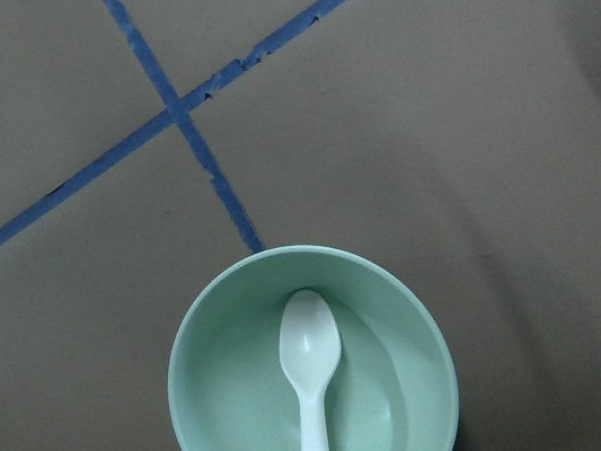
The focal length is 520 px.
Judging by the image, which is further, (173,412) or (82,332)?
(82,332)

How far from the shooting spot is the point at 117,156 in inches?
12.56

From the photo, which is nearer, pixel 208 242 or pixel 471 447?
pixel 471 447

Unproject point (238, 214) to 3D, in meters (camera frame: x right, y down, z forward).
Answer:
(-0.036, -0.006, 0.302)

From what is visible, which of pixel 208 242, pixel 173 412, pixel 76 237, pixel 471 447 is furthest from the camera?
pixel 76 237

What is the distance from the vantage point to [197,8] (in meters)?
0.307

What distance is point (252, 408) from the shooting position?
10.82 inches

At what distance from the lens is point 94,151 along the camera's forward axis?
0.324m

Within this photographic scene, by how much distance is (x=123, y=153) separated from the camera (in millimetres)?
318

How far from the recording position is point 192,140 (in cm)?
30.8

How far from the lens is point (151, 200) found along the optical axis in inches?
12.40

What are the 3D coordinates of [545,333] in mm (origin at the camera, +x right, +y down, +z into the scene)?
(125, 55, 262)

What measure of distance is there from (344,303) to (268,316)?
41 mm

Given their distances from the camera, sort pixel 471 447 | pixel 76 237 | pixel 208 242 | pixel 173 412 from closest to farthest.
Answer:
pixel 173 412 → pixel 471 447 → pixel 208 242 → pixel 76 237

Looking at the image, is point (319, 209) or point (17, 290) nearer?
point (319, 209)

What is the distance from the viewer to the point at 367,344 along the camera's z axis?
0.272 m

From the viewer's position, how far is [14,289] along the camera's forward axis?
1.117 ft

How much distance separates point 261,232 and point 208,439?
0.364ft

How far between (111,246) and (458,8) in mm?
241

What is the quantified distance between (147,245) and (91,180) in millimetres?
54

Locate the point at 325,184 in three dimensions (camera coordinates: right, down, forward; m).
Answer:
(0.014, -0.023, 0.289)

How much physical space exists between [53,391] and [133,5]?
0.803 feet

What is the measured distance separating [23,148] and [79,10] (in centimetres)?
9.3
